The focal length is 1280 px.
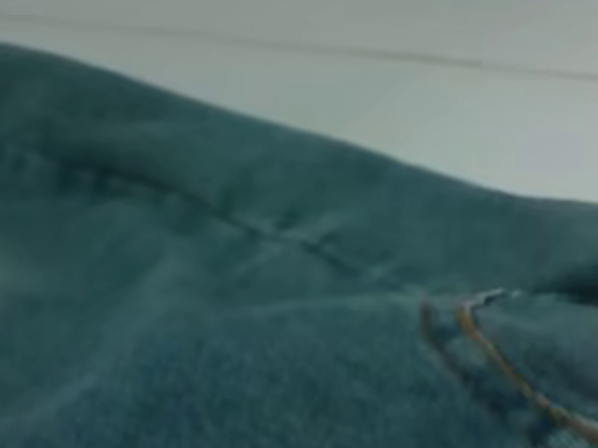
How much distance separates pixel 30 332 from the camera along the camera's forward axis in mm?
329

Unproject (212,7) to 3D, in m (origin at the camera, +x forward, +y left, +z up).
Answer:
(0.650, 0.044, 0.111)

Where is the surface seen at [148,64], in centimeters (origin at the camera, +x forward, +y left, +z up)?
(58.3, 6.9, 7.4)

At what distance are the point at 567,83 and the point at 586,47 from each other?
0.128 ft

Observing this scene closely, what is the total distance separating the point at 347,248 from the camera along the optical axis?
1.186 ft

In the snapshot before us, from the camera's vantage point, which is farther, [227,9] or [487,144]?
[227,9]

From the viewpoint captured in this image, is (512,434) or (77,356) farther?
(77,356)

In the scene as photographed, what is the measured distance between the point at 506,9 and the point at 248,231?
0.243m

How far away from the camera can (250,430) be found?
23.9 centimetres

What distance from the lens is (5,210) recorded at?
1.432 ft

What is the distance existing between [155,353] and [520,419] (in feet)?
0.248

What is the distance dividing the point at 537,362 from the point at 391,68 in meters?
0.311

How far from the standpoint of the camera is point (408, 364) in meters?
0.239

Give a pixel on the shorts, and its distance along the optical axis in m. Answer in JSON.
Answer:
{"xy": [172, 364], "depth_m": 0.255}

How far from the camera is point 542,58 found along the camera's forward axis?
515 millimetres

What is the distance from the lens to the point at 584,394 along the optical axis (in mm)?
225

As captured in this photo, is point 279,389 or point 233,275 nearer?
point 279,389

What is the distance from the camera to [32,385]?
0.973 ft
